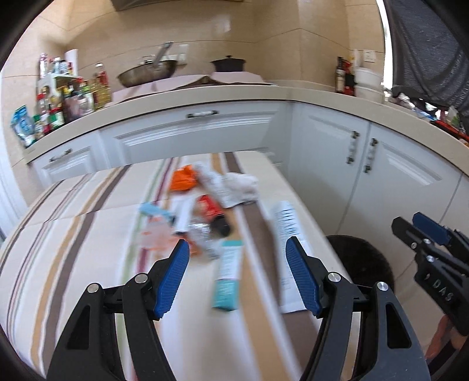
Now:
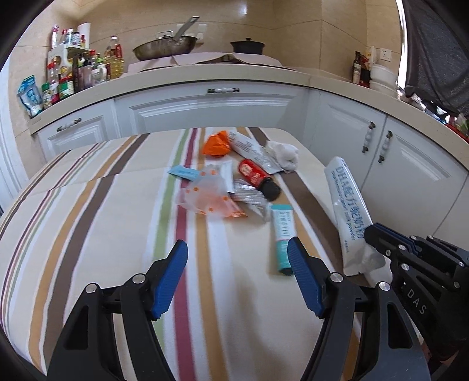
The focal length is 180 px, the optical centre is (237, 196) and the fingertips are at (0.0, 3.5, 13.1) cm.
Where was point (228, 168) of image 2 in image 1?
[187, 205]
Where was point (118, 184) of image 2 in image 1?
[98, 220]
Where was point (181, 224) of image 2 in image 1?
[142, 261]
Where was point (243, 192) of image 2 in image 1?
[193, 232]
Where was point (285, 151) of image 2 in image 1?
[241, 184]
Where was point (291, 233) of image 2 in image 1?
[233, 272]
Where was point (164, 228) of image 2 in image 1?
[129, 263]
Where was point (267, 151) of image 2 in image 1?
[228, 183]
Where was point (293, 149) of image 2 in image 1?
[250, 181]
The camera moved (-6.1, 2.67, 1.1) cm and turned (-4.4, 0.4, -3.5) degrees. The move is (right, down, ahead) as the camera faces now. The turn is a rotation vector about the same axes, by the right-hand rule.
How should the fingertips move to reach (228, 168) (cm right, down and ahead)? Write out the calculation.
Match in image 1: (187, 205)
Lens distortion: small
Without the rotation = (187, 205) rotated by (4.4, -0.4, 3.5) degrees = (186, 188)
Shift in x = 186 - 228 = -42 px
Pixels from centre = 186 - 237 = -51 px
Depth = (focal length · move right - pixels from centre · move ahead) / shift = (180 · (-6.1) - (-51) · 1.1) / (-42) = (-1098 - (-56.1)) / (-42) = -1041.9 / (-42) = 24.8 cm
Right of the camera = (x - centre x) · depth / focal length = (228 - 237) · 24.8 / 180 = -1.2 cm
Down from the camera = (y - centre y) · depth / focal length = (168 - 196) · 24.8 / 180 = -3.9 cm
Offset = (right, down, depth) - fingertips = (-1.2, -3.9, 24.8) - (0.0, 3.5, 13.1) = (-1.2, -7.4, 11.7) cm
Between the fingers? no
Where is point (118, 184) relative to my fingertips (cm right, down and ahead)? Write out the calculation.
Match in image 1: (98, 220)
Lens distortion: too large to triangulate
Estimated depth ≈ 22.9 cm
Right of the camera ≈ -18.0 cm
Down from the camera ≈ -1.9 cm
Offset = (right, down, depth) - fingertips = (-18.0, -1.9, 22.9) - (0.0, 3.5, 13.1) = (-18.0, -5.4, 9.8) cm
Between the fingers? no
